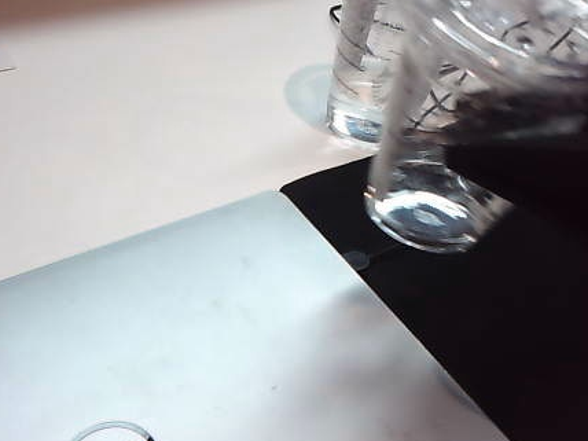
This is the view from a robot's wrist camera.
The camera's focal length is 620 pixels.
What distance separates the spot at (x=205, y=10) from the camera?
Answer: 574 mm
Distance, the spot at (x=316, y=371) to the spot at (x=11, y=117)?
Answer: 276 mm
What is the Euclidean distance between the spot at (x=36, y=28) and the spot at (x=107, y=94)?
Answer: 102 mm
I want to know how far the spot at (x=11, y=117) is from the camera.
Answer: 423 mm
